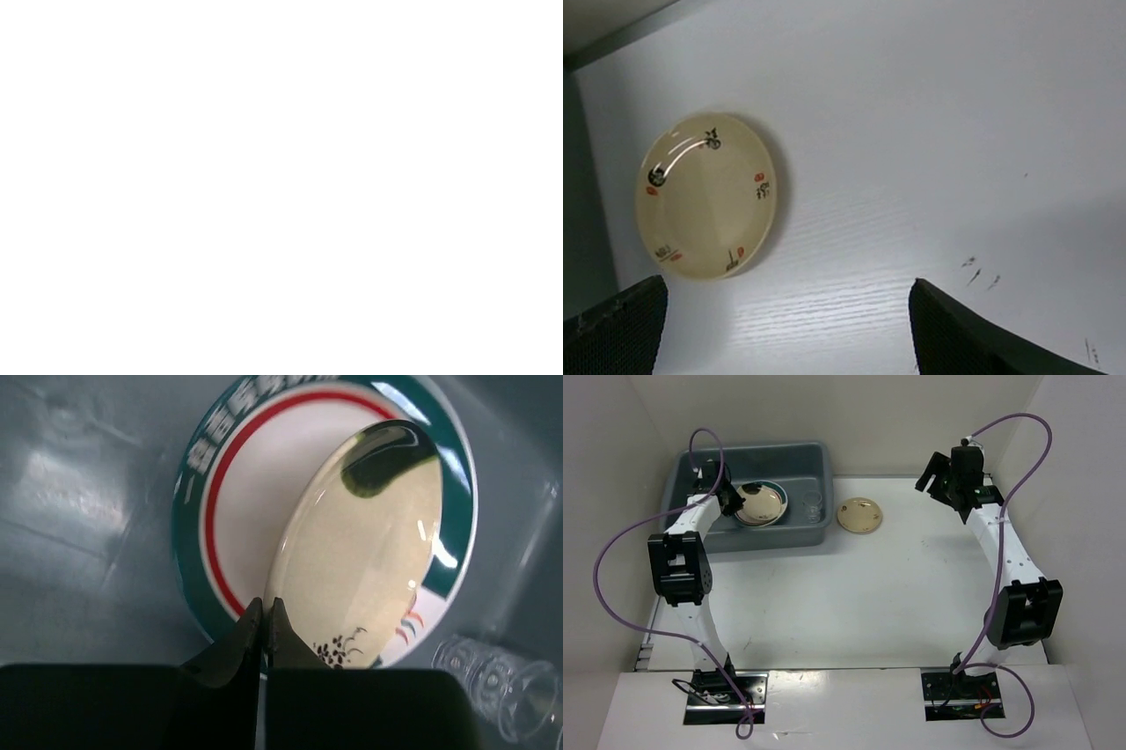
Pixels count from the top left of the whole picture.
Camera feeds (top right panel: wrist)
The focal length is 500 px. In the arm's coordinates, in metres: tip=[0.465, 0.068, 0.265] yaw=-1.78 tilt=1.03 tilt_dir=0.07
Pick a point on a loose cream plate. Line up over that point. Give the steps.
Loose cream plate: at (707, 194)
Spot straight below the gripper: (935, 280)
Gap right in the picture ≈ -0.200 m
Gap up in the picture ≈ 0.077 m
Picture right, in the arm's axes = (cos(yaw), sin(yaw)) = (cos(-1.78), sin(-1.78)) = (-0.208, -0.978)
Picture up, in the arm's axes = (-sin(yaw), cos(yaw)) = (0.978, -0.208)
Move = gap right × picture right + gap up × picture up = -0.200 × (-0.208, -0.978) + 0.077 × (0.978, -0.208) = (0.117, 0.180) m
Target = tip + move = (0.465, 0.068) + (0.117, 0.180) = (0.582, 0.248) m
Length of the move = √(0.117² + 0.180²) = 0.215 m
Lined up already (within 0.02 m)? 0.215 ≥ 0.02, so no
